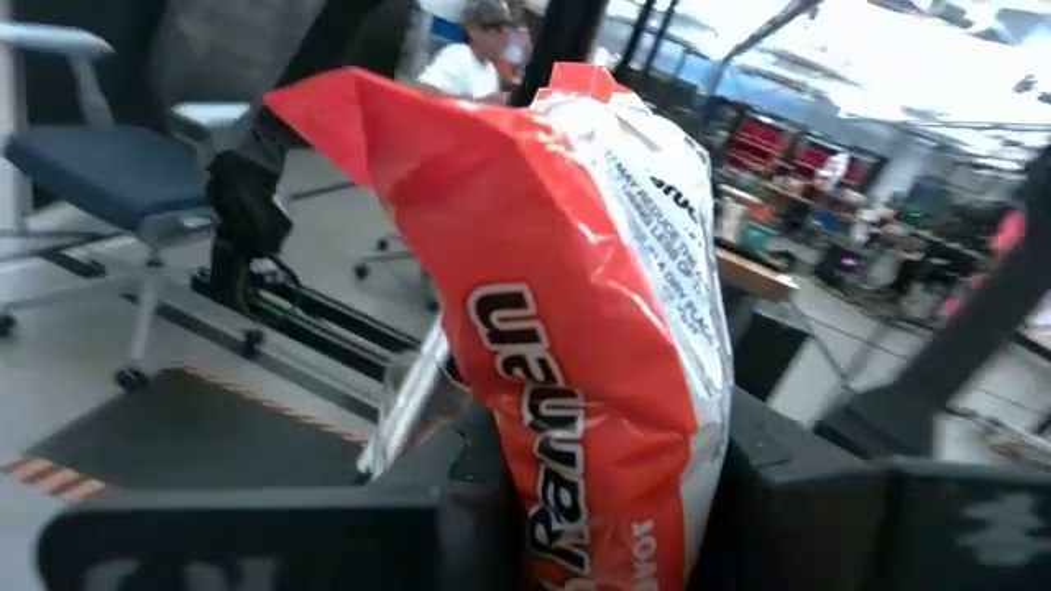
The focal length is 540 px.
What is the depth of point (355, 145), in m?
0.064
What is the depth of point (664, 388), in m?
0.062
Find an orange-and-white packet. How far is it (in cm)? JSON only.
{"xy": [575, 312], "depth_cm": 6.1}
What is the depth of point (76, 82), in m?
1.633
